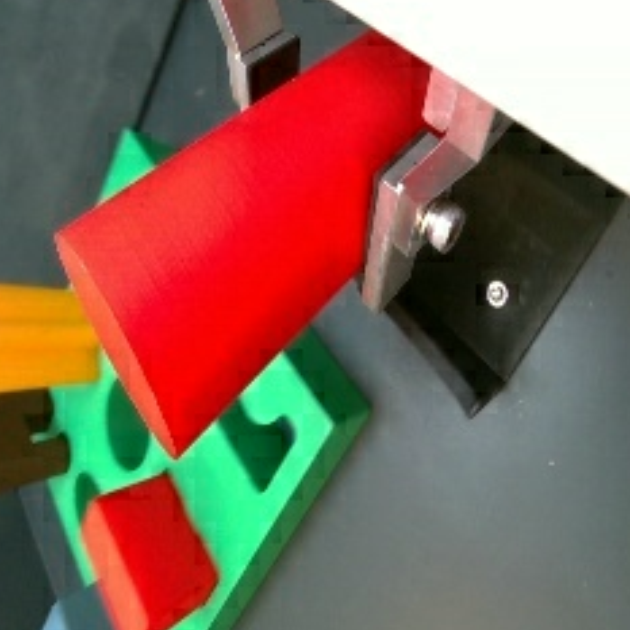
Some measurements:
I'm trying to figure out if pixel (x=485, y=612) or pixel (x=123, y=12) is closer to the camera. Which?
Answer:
Of pixel (x=485, y=612) and pixel (x=123, y=12), nearest the camera position is pixel (x=485, y=612).
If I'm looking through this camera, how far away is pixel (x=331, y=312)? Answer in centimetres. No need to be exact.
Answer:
The distance from the camera to pixel (x=331, y=312) is 27 centimeters.
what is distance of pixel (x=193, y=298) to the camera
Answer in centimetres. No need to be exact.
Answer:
Pixel (x=193, y=298) appears at a camera distance of 10 centimeters.
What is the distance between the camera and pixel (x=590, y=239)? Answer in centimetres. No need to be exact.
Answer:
The camera is separated from pixel (x=590, y=239) by 20 centimeters.
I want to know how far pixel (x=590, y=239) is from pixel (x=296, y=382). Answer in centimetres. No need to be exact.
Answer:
The segment joining pixel (x=590, y=239) and pixel (x=296, y=382) has a length of 15 centimeters.
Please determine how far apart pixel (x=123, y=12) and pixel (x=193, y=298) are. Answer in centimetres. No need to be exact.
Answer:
Pixel (x=193, y=298) lies at a distance from pixel (x=123, y=12) of about 33 centimeters.
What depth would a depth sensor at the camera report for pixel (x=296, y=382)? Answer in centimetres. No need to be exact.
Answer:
From the viewpoint of this photo, pixel (x=296, y=382) is 23 centimeters away.
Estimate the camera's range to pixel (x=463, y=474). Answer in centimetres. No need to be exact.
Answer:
The distance from the camera to pixel (x=463, y=474) is 23 centimeters.
